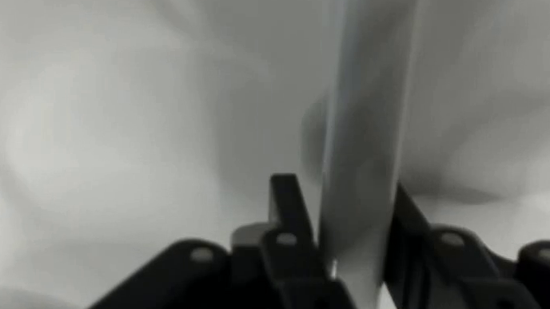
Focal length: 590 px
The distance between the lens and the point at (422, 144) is 7.0 in.
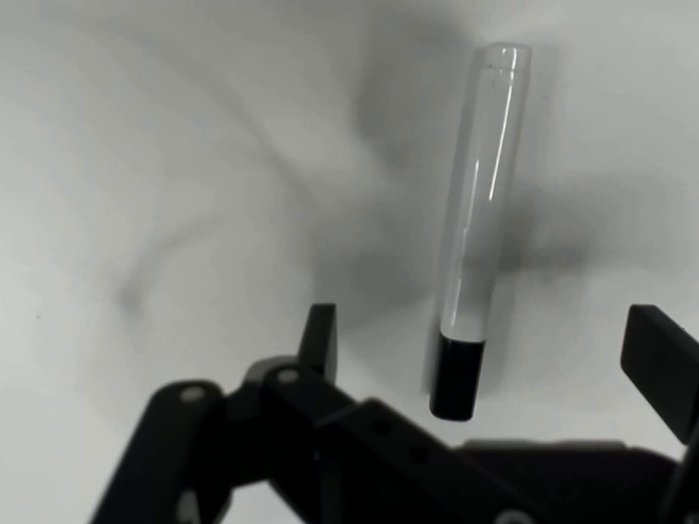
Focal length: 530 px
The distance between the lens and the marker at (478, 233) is 7.9 in.
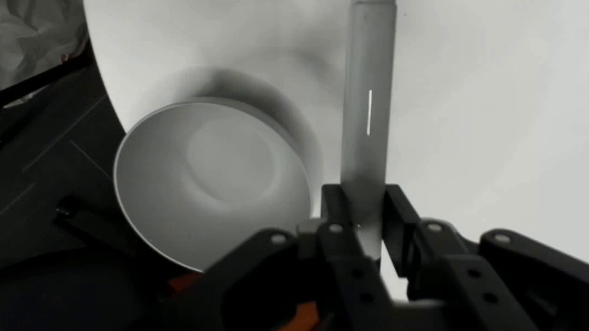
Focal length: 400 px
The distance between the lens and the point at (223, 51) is 13.6 in.
